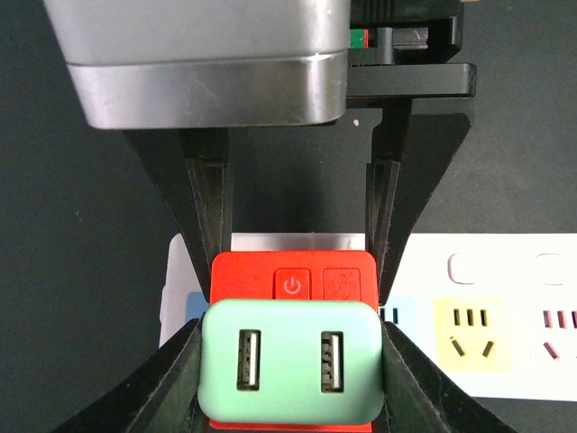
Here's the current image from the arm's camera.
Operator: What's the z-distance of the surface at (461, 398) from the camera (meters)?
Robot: around 0.06 m
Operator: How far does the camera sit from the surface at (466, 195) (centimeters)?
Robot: around 22 cm
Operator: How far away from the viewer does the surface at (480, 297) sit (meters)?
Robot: around 0.17 m
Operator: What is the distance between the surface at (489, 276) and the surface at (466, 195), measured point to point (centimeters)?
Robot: around 6 cm
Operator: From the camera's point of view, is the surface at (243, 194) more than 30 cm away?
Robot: no
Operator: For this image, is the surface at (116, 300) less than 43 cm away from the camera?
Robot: yes
